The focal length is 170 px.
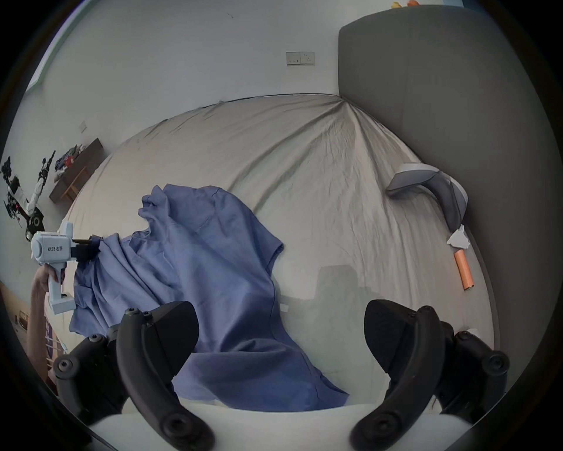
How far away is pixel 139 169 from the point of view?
1.571ft

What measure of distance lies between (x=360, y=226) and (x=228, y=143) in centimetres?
44.5

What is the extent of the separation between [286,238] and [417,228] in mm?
231

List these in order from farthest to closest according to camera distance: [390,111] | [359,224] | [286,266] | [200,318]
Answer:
[390,111], [359,224], [286,266], [200,318]

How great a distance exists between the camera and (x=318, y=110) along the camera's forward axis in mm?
584

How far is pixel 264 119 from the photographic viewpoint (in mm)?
558

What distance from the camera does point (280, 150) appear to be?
0.393 meters

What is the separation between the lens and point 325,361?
0.145 meters

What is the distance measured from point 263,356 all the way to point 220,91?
4.364 ft

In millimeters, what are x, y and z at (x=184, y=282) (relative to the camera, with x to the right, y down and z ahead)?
(-125, 72, 181)

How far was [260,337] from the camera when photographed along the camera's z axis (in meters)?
0.157

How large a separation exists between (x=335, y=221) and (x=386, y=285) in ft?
0.405

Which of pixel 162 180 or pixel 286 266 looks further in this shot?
pixel 162 180

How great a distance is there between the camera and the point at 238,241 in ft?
0.707

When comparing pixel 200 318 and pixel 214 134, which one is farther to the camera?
pixel 214 134

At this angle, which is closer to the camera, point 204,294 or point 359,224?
point 204,294

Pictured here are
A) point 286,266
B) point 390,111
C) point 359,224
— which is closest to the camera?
point 286,266

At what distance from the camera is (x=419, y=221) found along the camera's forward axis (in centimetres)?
23.5

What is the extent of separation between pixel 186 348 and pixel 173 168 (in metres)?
0.517

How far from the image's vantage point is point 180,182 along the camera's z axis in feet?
1.212

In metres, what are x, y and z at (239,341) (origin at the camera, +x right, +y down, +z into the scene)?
(-0.045, 0.123, 0.146)

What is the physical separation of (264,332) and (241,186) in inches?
10.43

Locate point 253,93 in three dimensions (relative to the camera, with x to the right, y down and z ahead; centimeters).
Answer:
(-18.8, -89.1, 88.5)
